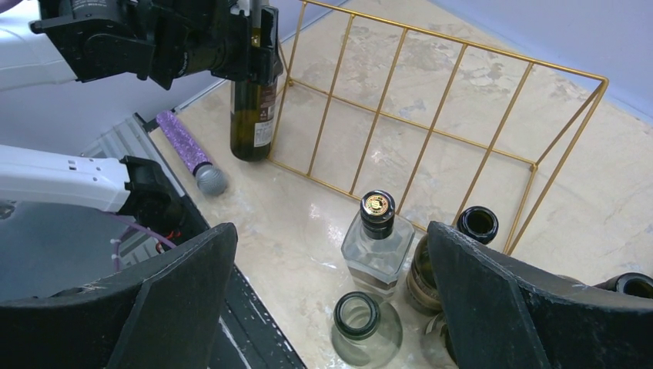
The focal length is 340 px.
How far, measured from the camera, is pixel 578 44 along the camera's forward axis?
61.9cm

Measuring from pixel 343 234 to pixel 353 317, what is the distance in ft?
1.116

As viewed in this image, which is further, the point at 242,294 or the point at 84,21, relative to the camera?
the point at 242,294

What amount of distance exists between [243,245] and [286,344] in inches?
6.91

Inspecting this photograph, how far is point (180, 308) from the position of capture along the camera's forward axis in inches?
3.69

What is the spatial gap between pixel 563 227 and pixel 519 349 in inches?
21.53

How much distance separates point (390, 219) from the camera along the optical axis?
0.274 meters

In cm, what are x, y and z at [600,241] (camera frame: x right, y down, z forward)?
(40.7, 7.9, 50.2)

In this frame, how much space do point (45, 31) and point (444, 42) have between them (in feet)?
2.255

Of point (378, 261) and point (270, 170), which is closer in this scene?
point (378, 261)

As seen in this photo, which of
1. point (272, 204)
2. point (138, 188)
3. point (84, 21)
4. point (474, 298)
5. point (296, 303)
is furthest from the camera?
point (272, 204)

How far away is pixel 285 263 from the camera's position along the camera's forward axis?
1.800 feet

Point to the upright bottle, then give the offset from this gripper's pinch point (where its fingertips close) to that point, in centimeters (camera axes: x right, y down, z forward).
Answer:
[253, 115], offset (-12.7, -14.7, 39.9)

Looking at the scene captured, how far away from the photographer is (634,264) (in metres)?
0.482

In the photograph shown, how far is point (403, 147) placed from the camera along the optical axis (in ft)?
2.032

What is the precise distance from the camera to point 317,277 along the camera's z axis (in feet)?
1.744

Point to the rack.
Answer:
(433, 126)

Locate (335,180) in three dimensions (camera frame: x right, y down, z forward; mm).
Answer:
(5, -16, 607)

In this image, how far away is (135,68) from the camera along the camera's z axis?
32.5cm
